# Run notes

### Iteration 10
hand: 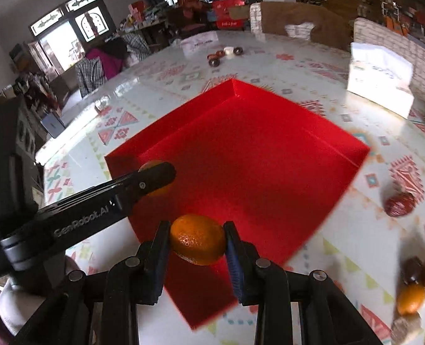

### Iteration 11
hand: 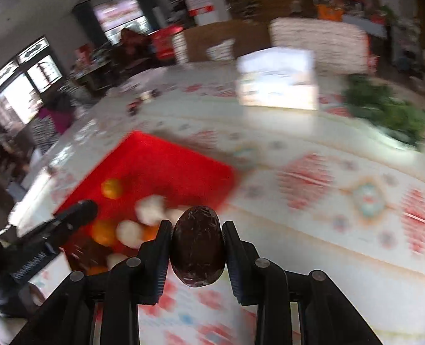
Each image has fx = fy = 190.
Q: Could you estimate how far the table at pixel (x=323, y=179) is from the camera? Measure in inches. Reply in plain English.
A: The image puts the table at pixel (x=323, y=179) at a depth of 8.4 inches.
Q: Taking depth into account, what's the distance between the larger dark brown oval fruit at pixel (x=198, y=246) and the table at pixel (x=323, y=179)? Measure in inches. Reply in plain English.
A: The table at pixel (x=323, y=179) lies at a distance from the larger dark brown oval fruit at pixel (x=198, y=246) of about 7.4 inches.
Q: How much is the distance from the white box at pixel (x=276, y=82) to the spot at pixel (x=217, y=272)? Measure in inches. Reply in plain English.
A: A straight line from the white box at pixel (x=276, y=82) to the spot at pixel (x=217, y=272) would be 12.0 inches long.
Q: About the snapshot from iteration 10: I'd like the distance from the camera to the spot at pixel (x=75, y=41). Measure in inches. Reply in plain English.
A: The camera sees the spot at pixel (x=75, y=41) at a depth of 115.2 inches.
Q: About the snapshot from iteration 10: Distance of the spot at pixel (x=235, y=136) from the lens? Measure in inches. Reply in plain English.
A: The z-distance from the camera to the spot at pixel (x=235, y=136) is 9.6 inches.
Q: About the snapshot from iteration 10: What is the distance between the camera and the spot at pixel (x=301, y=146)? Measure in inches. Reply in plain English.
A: The image puts the spot at pixel (x=301, y=146) at a depth of 8.3 inches.
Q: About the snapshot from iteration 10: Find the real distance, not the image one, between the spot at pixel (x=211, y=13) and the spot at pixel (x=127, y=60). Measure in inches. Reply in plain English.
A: Measured in 3D, the distance from the spot at pixel (x=211, y=13) to the spot at pixel (x=127, y=60) is 109.0 inches.
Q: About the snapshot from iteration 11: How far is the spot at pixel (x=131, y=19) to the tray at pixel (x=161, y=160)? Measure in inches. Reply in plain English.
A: A straight line from the spot at pixel (x=131, y=19) to the tray at pixel (x=161, y=160) would be 246.1 inches long.
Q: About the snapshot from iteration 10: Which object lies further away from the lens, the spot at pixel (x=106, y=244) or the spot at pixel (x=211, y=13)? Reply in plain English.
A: Of the pair the spot at pixel (x=106, y=244) and the spot at pixel (x=211, y=13), the one farther out is the spot at pixel (x=211, y=13).
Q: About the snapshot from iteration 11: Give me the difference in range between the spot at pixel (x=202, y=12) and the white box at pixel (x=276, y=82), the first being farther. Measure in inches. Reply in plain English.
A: The camera's distance to the spot at pixel (x=202, y=12) is greater than its distance to the white box at pixel (x=276, y=82) by 60.5 inches.
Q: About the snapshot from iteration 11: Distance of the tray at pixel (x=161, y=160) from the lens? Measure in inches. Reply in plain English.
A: Along the camera's viewing axis, the tray at pixel (x=161, y=160) is 12.1 inches out.
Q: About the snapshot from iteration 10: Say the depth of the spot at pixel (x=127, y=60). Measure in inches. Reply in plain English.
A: The distance from the camera to the spot at pixel (x=127, y=60) is 35.0 inches.
